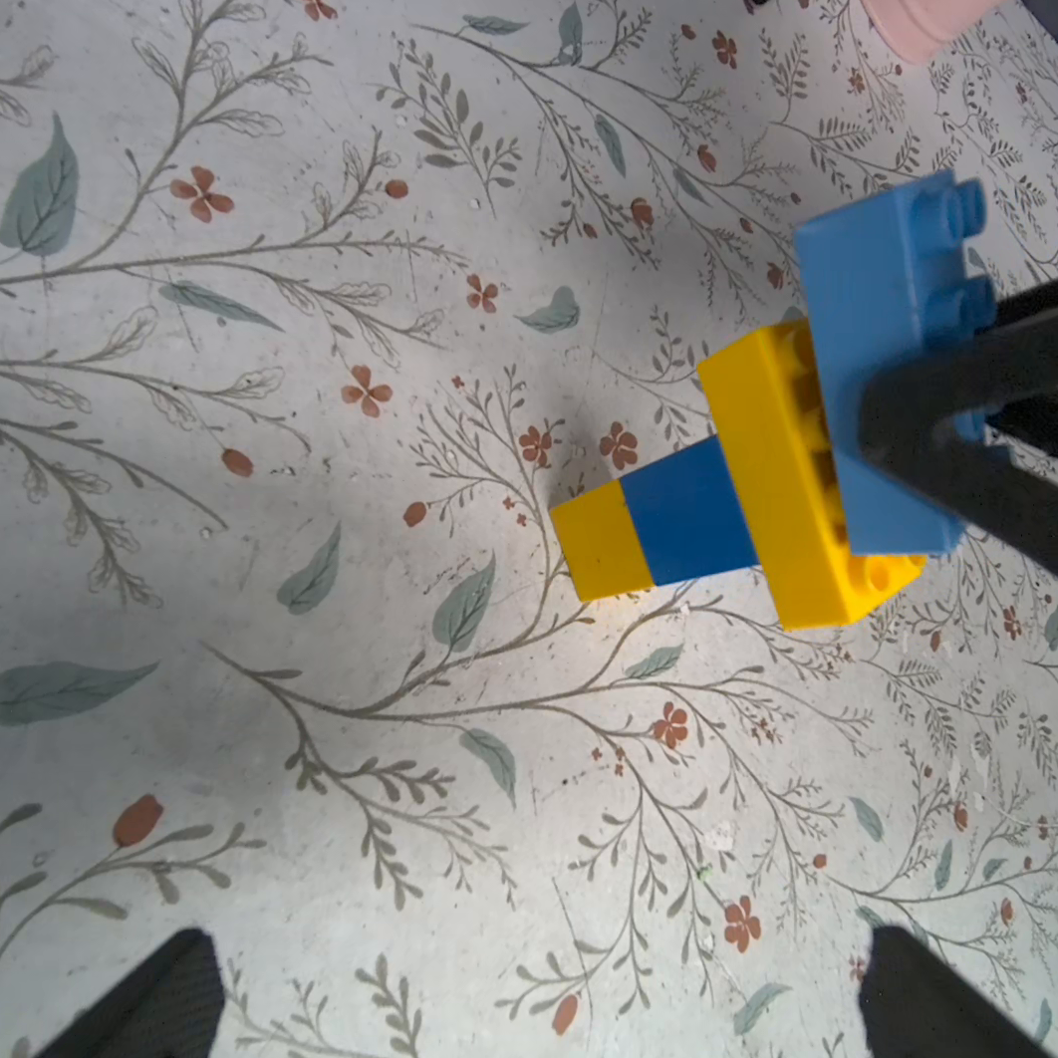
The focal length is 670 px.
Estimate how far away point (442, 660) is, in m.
0.20
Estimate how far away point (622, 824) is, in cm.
22.3
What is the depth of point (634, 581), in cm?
20.2
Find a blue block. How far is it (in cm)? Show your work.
Location: (679, 495)
Edge pixels: (667, 457), (705, 574)
Apparent size = √((705 − 667)² + (574 − 457)²) = 123 px
Real size ≈ 3.1 cm
Depth = focal length × real size ÷ apparent size = 670 × 3.1 ÷ 123 = 16.9 cm
